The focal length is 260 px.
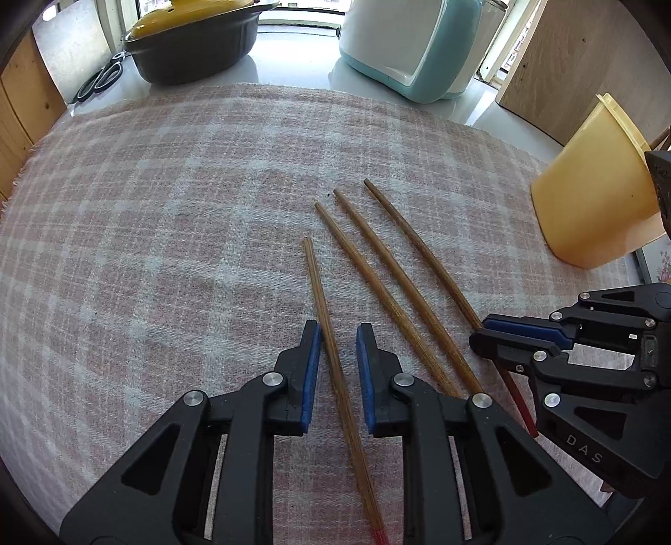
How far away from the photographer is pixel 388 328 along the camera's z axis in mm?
132

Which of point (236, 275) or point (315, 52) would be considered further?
point (315, 52)

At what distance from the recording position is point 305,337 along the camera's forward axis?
0.345ft

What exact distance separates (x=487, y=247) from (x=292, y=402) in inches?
6.41

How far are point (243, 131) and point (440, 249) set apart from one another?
16.5 cm

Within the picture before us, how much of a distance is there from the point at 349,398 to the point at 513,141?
1.094ft

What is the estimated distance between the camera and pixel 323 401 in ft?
0.373

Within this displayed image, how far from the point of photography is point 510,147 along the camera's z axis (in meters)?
0.227

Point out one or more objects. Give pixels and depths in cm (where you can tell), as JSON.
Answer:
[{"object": "yellow plastic cup", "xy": [595, 201]}, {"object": "pink checked cloth", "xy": [167, 218], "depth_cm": 13.4}, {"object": "yellow lid", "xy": [183, 15]}]

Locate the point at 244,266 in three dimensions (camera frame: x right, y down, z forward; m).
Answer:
(-0.049, 0.001, 0.132)

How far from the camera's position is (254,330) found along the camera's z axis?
4.78 inches

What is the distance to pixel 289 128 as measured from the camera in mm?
175

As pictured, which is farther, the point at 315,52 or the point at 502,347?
the point at 315,52

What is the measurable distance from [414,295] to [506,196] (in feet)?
0.469

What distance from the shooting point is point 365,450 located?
107 mm

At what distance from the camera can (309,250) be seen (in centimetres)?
14.0

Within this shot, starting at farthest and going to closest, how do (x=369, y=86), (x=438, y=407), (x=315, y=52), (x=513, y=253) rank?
(x=315, y=52) > (x=369, y=86) > (x=513, y=253) > (x=438, y=407)

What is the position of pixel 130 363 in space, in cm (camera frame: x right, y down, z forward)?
(-11.4, 5.4, 10.1)
